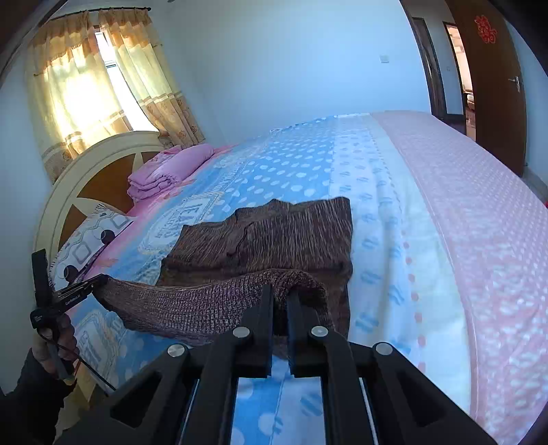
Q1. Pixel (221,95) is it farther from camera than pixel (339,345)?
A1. yes

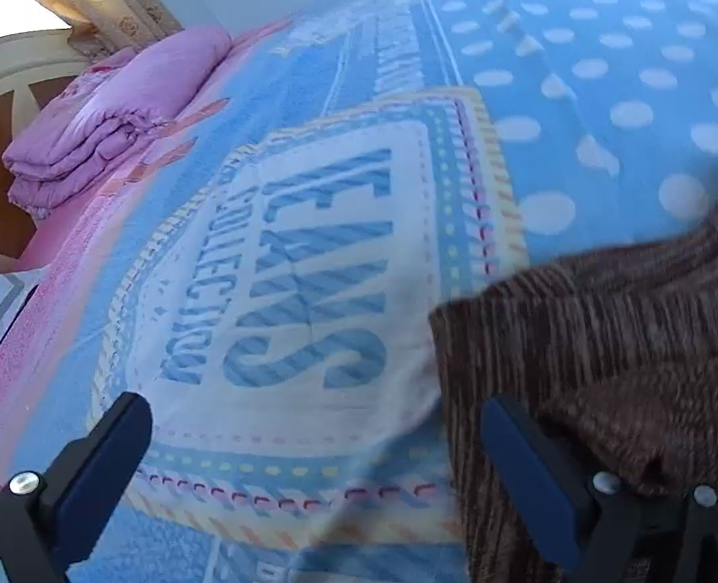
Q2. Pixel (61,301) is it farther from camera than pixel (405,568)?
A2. yes

